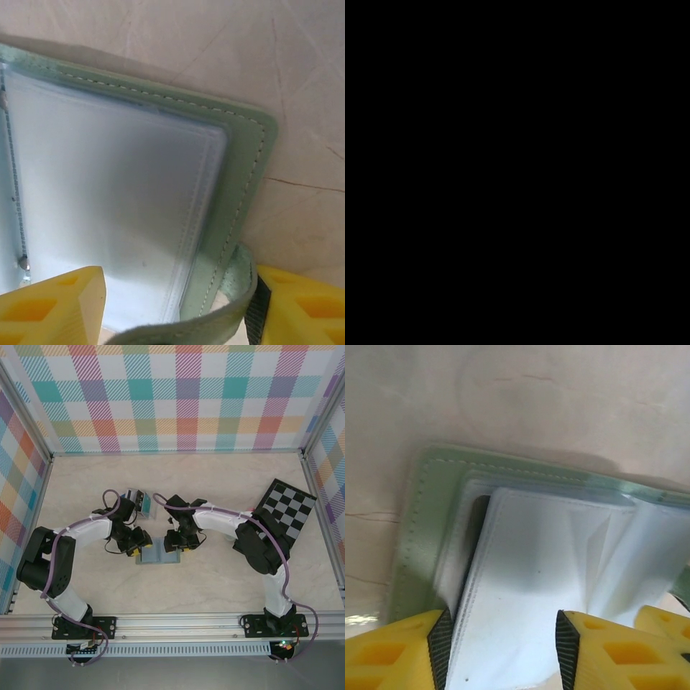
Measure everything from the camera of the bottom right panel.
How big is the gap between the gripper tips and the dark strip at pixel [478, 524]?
About 3.4 cm.

